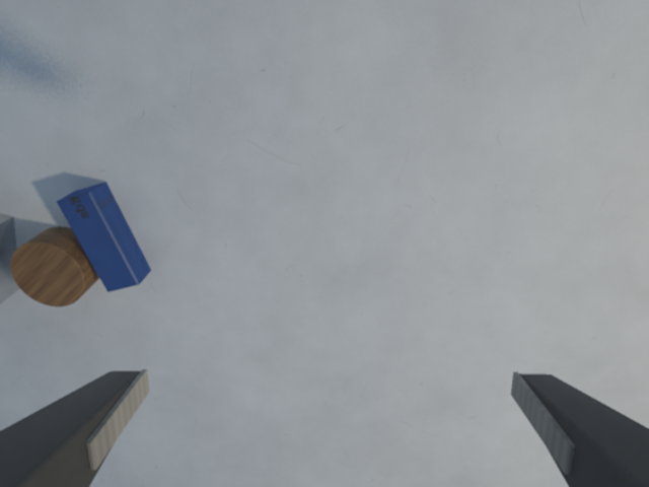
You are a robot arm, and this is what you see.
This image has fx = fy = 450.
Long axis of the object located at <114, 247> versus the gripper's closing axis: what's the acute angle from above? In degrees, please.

74°

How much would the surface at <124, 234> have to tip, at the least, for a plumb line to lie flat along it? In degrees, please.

0°

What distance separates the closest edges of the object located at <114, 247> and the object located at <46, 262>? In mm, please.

5mm

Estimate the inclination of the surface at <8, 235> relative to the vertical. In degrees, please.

0°

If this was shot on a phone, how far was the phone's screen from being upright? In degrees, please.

64°

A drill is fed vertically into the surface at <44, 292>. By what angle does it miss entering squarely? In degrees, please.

0°

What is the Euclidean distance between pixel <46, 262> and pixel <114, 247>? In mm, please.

39mm

